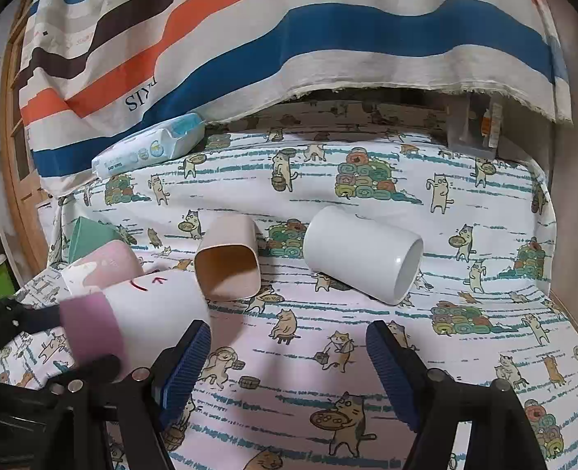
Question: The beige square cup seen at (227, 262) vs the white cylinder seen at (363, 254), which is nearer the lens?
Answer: the white cylinder

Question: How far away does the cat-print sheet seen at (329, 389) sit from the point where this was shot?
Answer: roughly 158 millimetres

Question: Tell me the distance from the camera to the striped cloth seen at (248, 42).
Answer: roughly 269 millimetres

